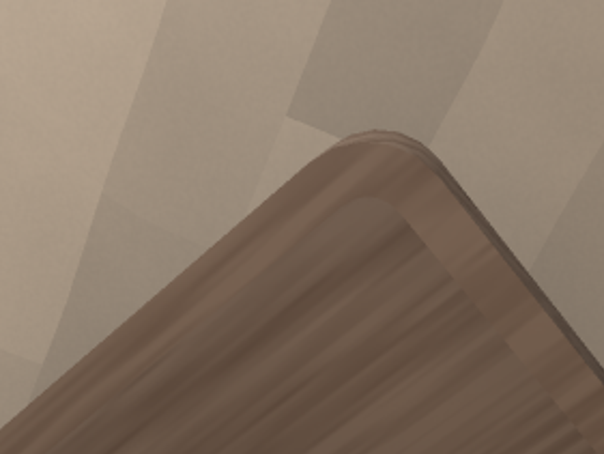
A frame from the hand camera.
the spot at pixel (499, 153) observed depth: 11.1 cm
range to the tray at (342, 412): 12.1 cm
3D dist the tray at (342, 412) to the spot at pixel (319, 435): 0.6 cm
